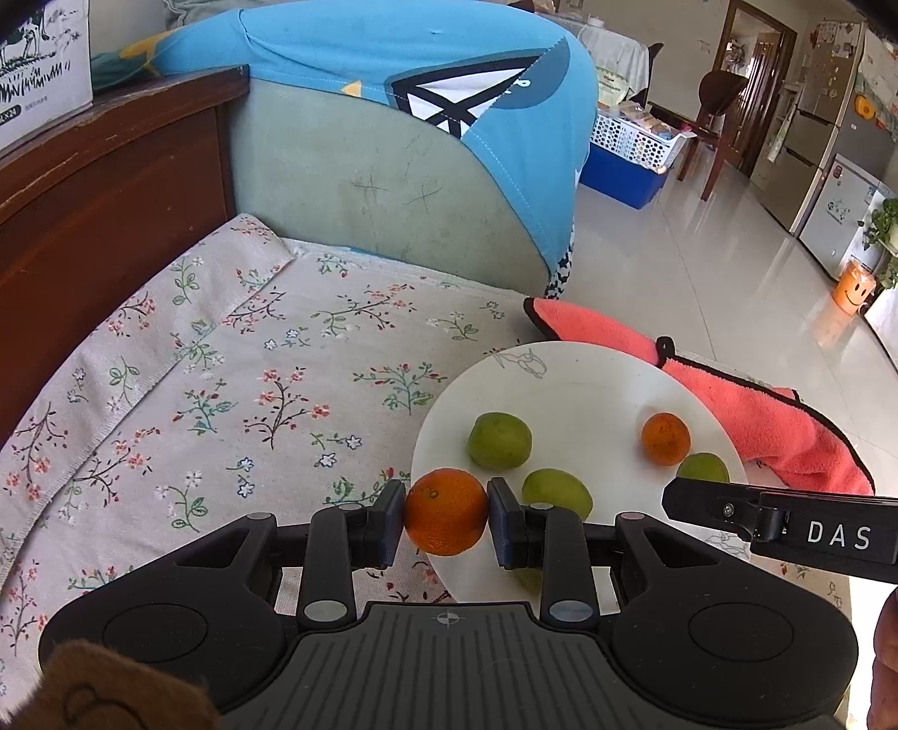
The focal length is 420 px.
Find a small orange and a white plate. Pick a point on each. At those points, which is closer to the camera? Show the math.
Small orange: at (447, 505), depth ≈ 13.5 cm
White plate: at (584, 401), depth ≈ 25.8 cm
Compare the depths: 13.5 < 25.8
Answer: small orange
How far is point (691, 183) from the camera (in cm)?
202.3
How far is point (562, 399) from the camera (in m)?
0.257
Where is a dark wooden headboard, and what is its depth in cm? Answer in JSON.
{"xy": [126, 183], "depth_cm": 20.3}
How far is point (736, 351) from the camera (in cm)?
92.6
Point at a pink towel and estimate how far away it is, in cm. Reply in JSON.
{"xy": [771, 429], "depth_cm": 22.6}
